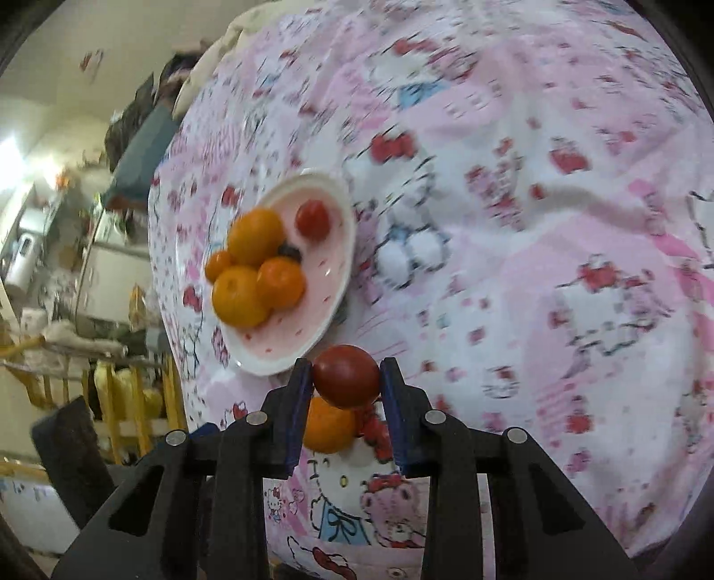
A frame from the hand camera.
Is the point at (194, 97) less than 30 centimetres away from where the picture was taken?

no

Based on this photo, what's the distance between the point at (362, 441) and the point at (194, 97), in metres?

roughly 0.953 metres

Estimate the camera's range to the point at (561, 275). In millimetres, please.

roughly 117 millimetres

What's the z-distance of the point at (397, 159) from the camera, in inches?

roughly 7.6 inches

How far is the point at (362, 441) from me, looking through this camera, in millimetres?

roughly 173 millimetres

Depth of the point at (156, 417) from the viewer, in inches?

roughly 52.2 inches

